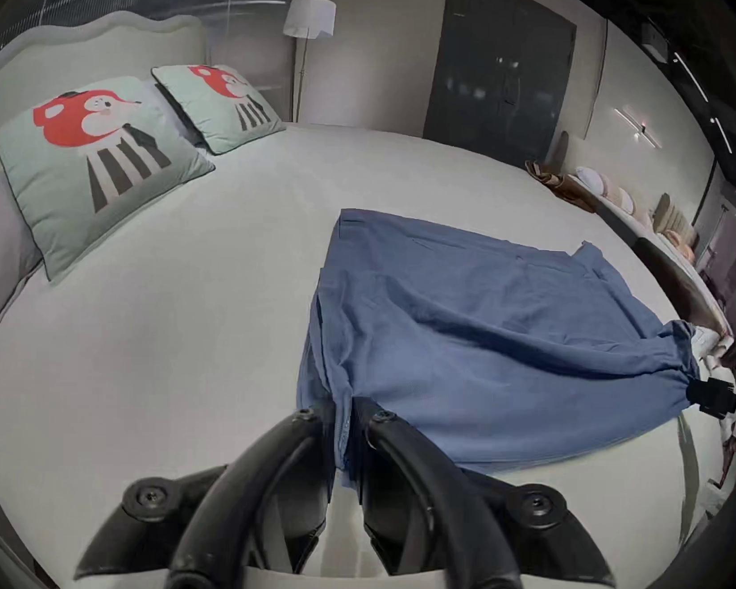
camera to the point at column 446, row 104 distance pls
Report lengths in m.
1.996

What is the true 3D distance from the point at column 198, row 350 to the point at column 360, row 198 (m)?
0.330

Which one is less deep in the scene, the point at column 456, row 240 or the point at column 360, row 198?
point at column 456, row 240

What's the 3D distance the point at column 302, row 105 to the point at column 393, row 326 (m)?
2.757

At what distance from the camera does the point at column 322, row 344 appear (m)?
0.192

how far past the point at column 393, row 326 is the point at column 302, row 105, depth-wise
Report lengths in m.
1.839

